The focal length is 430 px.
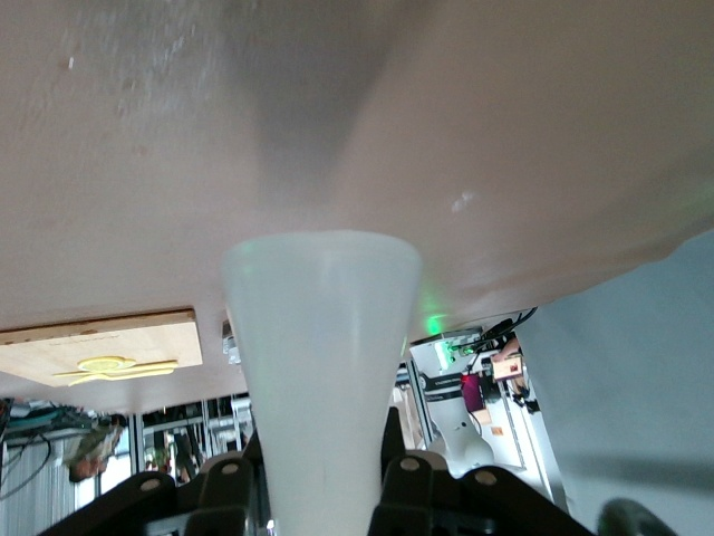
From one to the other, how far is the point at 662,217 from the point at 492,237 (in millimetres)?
263

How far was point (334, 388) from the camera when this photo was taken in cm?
12.1

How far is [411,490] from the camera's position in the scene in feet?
0.343

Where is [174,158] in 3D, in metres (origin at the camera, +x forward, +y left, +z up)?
(0.239, 0.103, 0.062)

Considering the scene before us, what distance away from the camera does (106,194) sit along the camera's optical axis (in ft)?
0.848

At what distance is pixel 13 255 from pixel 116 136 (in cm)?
16.4

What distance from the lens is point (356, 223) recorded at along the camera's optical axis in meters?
0.377

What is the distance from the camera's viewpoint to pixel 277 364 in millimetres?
123

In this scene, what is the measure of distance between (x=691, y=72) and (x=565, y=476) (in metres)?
2.184

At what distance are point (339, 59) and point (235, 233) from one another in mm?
188

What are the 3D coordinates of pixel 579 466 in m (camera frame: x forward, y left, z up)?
(1.894, -0.974, -0.869)

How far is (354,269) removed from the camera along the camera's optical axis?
0.122m

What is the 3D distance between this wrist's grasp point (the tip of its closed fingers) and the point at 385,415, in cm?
4.1

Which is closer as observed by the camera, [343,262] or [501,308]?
[343,262]

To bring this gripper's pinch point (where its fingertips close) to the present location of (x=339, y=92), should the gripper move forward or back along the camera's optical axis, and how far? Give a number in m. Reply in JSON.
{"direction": "forward", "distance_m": 0.052}

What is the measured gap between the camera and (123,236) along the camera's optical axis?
0.311 metres

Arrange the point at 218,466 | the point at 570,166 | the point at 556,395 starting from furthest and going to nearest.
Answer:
the point at 556,395 → the point at 570,166 → the point at 218,466

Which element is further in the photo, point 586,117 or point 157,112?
point 586,117

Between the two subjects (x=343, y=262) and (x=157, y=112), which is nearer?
(x=343, y=262)

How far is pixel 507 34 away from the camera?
20.2 cm

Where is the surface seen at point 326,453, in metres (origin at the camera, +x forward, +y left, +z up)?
(0.119, 0.009, -0.051)

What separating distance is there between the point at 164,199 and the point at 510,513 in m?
0.261

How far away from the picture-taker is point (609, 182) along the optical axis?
0.410 meters

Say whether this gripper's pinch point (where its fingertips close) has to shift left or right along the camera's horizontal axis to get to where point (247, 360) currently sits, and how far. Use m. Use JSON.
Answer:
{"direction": "left", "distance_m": 0.023}

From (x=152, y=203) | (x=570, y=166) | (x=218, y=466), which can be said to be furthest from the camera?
(x=570, y=166)

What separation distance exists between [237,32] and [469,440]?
121.5cm

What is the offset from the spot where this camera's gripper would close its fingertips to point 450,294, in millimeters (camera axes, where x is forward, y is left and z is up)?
(600, -171, 17)
